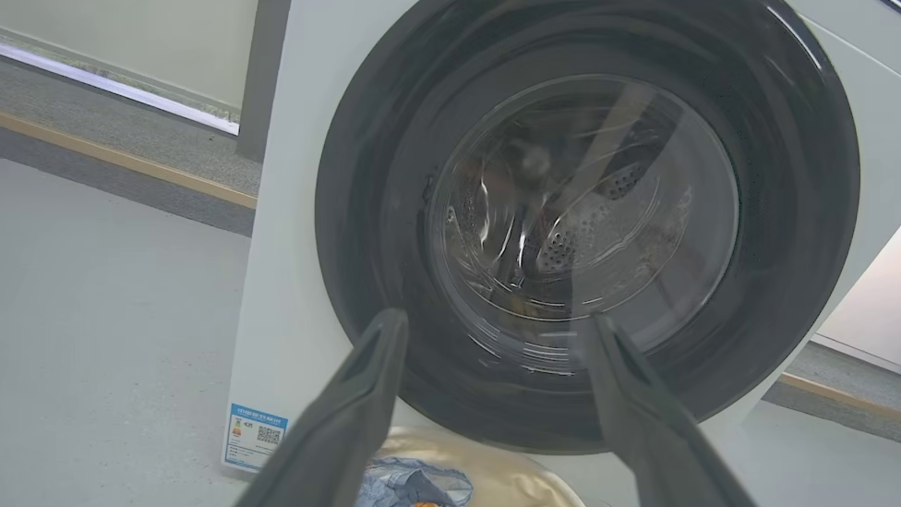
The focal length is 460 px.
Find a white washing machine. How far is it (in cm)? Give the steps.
Position in the image: (635, 138)
Opposite edges: (266, 155), (880, 248)
Size in the image = sqrt((880 - 266)^2 + (248 - 155)^2) = 621 px
Real size: about 59.7 cm
Depth = focal length * real size / size in the image = 460 * 59.7 / 621 = 44.2 cm
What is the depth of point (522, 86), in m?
0.38
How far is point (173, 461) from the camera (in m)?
0.58
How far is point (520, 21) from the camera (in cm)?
34.0
